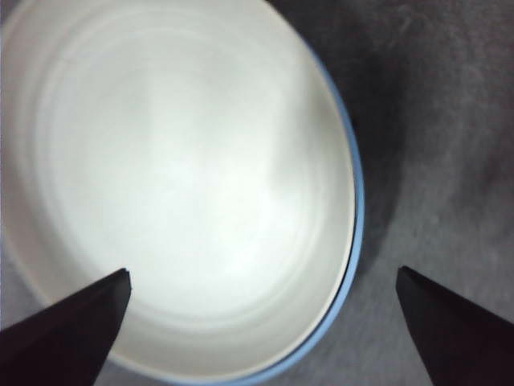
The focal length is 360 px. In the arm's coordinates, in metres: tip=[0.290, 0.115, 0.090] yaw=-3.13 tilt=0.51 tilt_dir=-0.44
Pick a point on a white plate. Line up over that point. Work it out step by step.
White plate: at (175, 152)
Where the gripper would land: (317, 238)
Offset right in the image ≈ -0.085 m
Offset up in the image ≈ 0.038 m
Image right, in the arm's axes = (cos(yaw), sin(yaw)) = (cos(-3.13), sin(-3.13)) = (-1.000, -0.012)
Image up, in the arm's axes = (-sin(yaw), cos(yaw)) = (0.012, -1.000)
Move = offset right · image right + offset up · image up = -0.085 · (-1.000, -0.012) + 0.038 · (0.012, -1.000) = (0.085, -0.037) m
Goal = tip + move = (0.290, 0.115) + (0.085, -0.037) = (0.375, 0.078) m
Distance to move = √(0.085² + (-0.037)²) = 0.093 m
Lined up before the move (within 0.02 m)? 0.093 ≥ 0.02, so no
